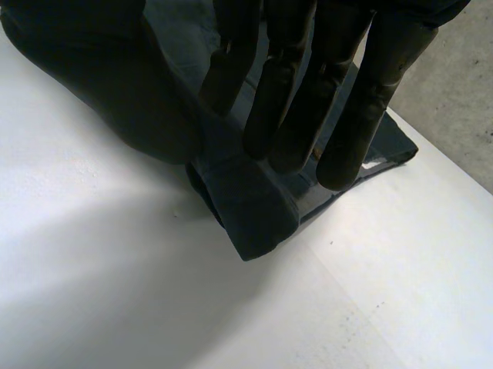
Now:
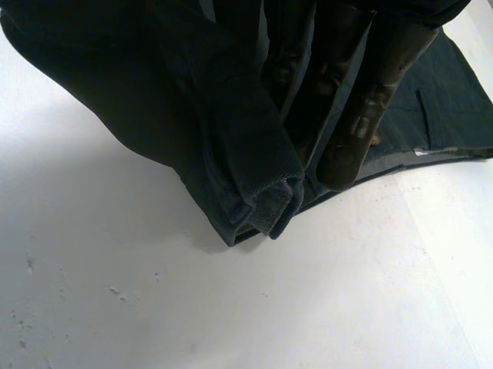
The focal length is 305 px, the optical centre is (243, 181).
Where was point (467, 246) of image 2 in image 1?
[464, 358]
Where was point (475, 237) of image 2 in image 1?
[465, 341]
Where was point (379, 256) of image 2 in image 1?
out of view
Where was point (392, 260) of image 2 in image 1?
out of view
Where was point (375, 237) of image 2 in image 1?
out of view
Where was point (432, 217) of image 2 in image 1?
[412, 336]
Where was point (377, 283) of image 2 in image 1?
out of view
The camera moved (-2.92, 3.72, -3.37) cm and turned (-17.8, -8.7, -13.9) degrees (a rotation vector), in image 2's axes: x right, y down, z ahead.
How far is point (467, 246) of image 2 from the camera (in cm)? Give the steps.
Match in image 1: (464, 358)
Lens distortion: small
With the camera's turn undone = (464, 358) rotated by (17.8, 8.7, 13.9) degrees = (463, 309)
Parallax in y = 309 - 246 = 63 px
Pixels from centre = 309 - 181 = 128 px
Depth = (focal length * move down - pixels from centre * move ahead) / parallax = (305 * 3.72 - 128 * (-3.37)) / 63 = (1134.6 - (-431.36)) / 63 = 1565.96 / 63 = 24.9 cm
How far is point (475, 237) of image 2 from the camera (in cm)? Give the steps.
Match in image 1: (465, 341)
Lens distortion: small
With the camera's turn undone = (465, 341) rotated by (17.8, 8.7, 13.9) degrees = (472, 296)
Parallax in y = 296 - 237 = 59 px
Pixels from centre = 296 - 181 = 115 px
Depth = (focal length * move down - pixels from centre * move ahead) / parallax = (305 * 3.72 - 115 * (-3.37)) / 59 = (1134.6 - (-387.55)) / 59 = 1522.15 / 59 = 25.8 cm
